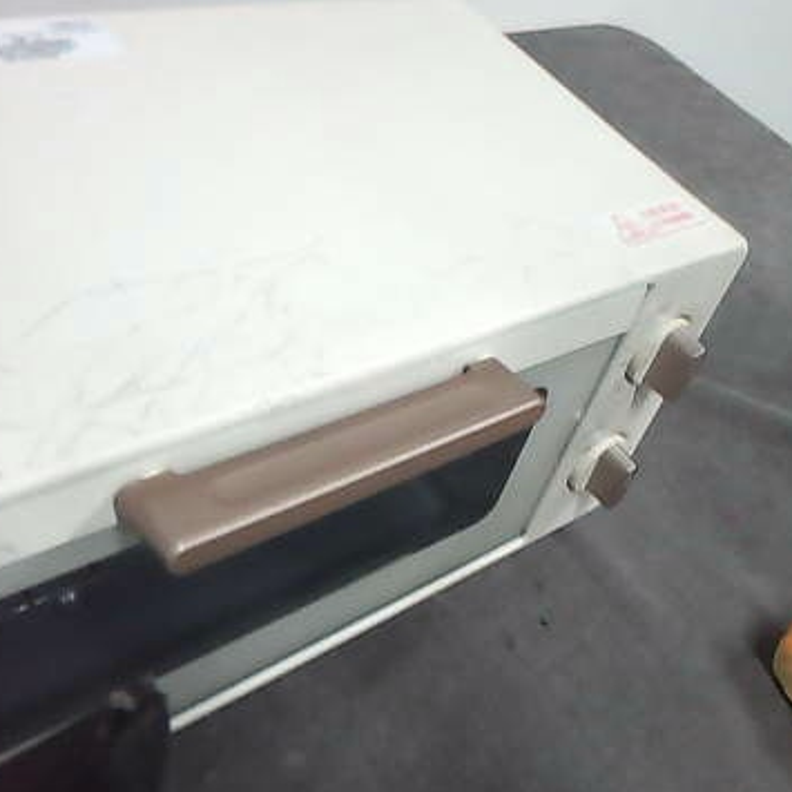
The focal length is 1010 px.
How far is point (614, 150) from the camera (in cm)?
43.7
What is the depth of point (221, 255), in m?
0.311
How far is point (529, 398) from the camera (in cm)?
33.2
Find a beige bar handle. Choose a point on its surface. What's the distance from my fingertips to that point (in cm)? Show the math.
Where the fingertips would meet: pixel (527, 706), depth ~ 12.3 cm
Beige bar handle: pixel (331, 465), depth ~ 28.5 cm
Ahead = object depth - fingertip depth = 28.5 - 12.3 = 16.2 cm
Right of the fingertips ~ -5.4 cm
Down from the fingertips ~ -2.9 cm
Distance = sqrt(ahead**2 + right**2 + down**2) = sqrt(16.2**2 + (-5.4)**2 + (-2.9)**2) = 17.3 cm
